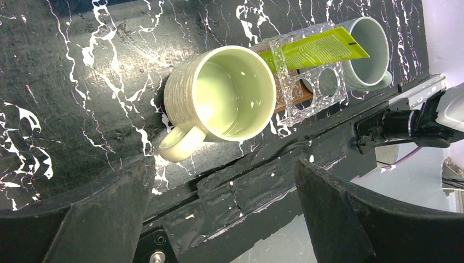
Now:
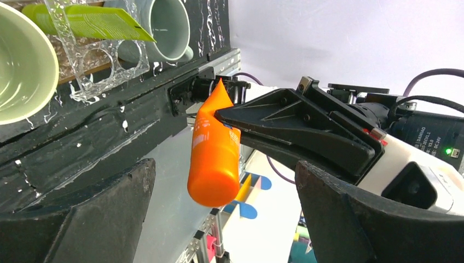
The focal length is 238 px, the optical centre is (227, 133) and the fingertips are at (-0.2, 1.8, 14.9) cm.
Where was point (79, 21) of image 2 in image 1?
[293, 54]
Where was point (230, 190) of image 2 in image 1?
out of view
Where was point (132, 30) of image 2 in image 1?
[344, 50]
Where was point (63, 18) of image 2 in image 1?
[281, 55]
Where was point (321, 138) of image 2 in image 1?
out of view
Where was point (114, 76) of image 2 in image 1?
[315, 104]
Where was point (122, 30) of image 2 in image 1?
[333, 52]
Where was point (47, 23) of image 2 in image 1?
[269, 62]
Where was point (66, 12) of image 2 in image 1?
[283, 50]
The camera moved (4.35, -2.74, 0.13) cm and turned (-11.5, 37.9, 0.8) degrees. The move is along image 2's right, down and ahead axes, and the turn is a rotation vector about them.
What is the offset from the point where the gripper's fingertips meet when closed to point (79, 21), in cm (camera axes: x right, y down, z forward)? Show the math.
Match in image 1: (293, 54)
Lens distortion: too large to triangulate
Depth ~ 21.0 cm
Right of the camera ~ -13.4 cm
Down from the camera ~ -10.1 cm
Offset = (right, down, depth) - fingertips = (-13.4, -10.1, 21.0) - (-0.2, 1.8, 14.9) = (-13.2, -11.9, 6.1) cm
If I closed now, would that point be between the fingertips? no
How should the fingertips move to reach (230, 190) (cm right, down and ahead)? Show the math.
Match in image 1: out of view, so can't triangulate
Depth ~ 13.7 cm
Right of the camera = (x - centre x) * depth / focal length = (230 - 227) * 13.7 / 238 = 0.2 cm
Down from the camera = (y - centre y) * depth / focal length = (190 - 133) * 13.7 / 238 = 3.3 cm
Offset = (right, down, depth) - fingertips = (0.2, 3.3, 13.7) - (-0.2, 1.8, 14.9) = (0.4, 1.5, -1.2) cm
If I closed now, would that point be between the fingertips? yes
